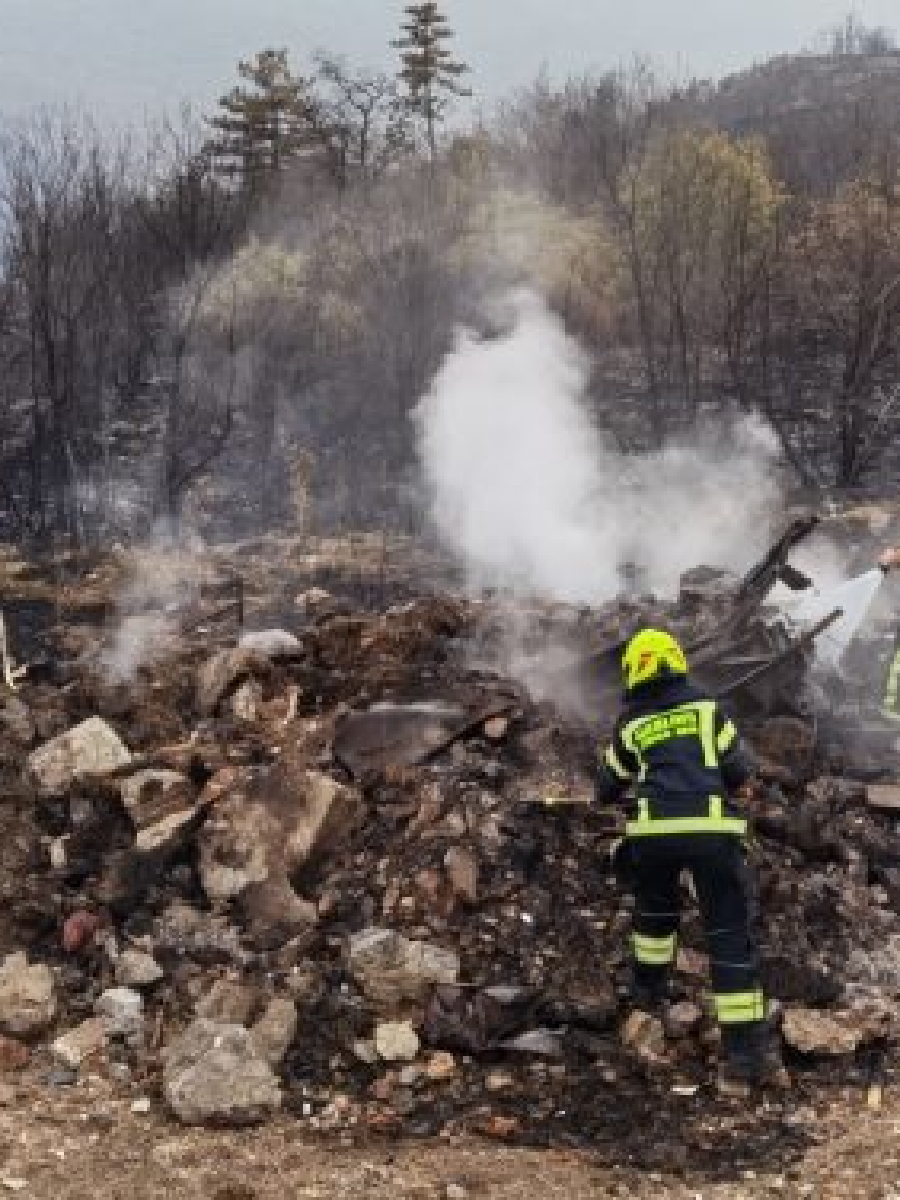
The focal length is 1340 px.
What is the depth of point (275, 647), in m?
6.102
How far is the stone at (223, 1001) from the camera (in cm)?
425.0
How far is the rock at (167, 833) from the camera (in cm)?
489.5
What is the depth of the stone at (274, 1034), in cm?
418.0
